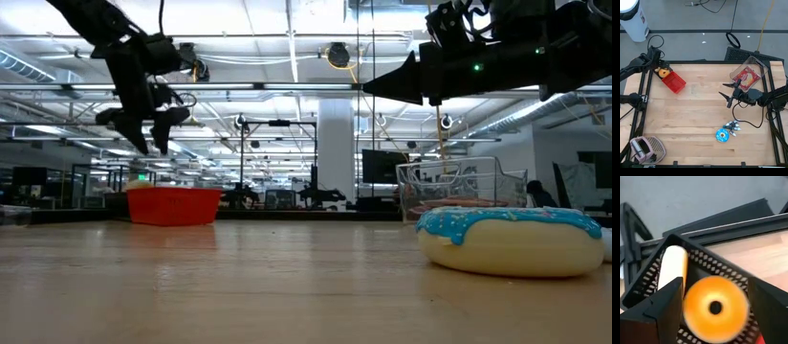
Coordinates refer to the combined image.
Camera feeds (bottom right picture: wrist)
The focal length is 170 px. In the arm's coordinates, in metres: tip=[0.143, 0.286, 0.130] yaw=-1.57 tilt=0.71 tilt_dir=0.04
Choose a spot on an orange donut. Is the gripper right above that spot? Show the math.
Orange donut: at (713, 308)
Spot straight below the gripper: (710, 298)
Gap right in the picture ≈ 0.003 m
Gap up in the picture ≈ -0.012 m
Picture right, in the arm's axes = (cos(yaw), sin(yaw)) = (cos(-1.57), sin(-1.57)) = (0.001, -1.000)
Picture up, in the arm's axes = (-sin(yaw), cos(yaw)) = (1.000, 0.001)
Move = gap right * picture right + gap up * picture up = 0.003 * (0.001, -1.000) + (-0.012) * (1.000, 0.001) = (-0.012, -0.003) m
New position = tip + move = (0.143, 0.286) + (-0.012, -0.003) = (0.131, 0.283) m
Length of the move = sqrt((-0.012)^2 + (-0.003)^2) = 0.012 m
Lined up (within 0.02 m)? 0.012 < 0.02, so yes
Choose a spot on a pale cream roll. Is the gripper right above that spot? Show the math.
Pale cream roll: at (672, 264)
Spot straight below the gripper: (710, 298)
Gap right in the picture ≈ -0.040 m
Gap up in the picture ≈ 0.029 m
Picture right, in the arm's axes = (cos(yaw), sin(yaw)) = (cos(-1.57), sin(-1.57)) = (0.001, -1.000)
Picture up, in the arm's axes = (-sin(yaw), cos(yaw)) = (1.000, 0.001)
Move = gap right * picture right + gap up * picture up = -0.040 * (0.001, -1.000) + 0.029 * (1.000, 0.001) = (0.029, 0.040) m
New position = tip + move = (0.143, 0.286) + (0.029, 0.040) = (0.172, 0.326) m
Length of the move = sqrt(0.029^2 + 0.040^2) = 0.049 m
Lined up (within 0.02 m)? 0.049 >= 0.02, so no
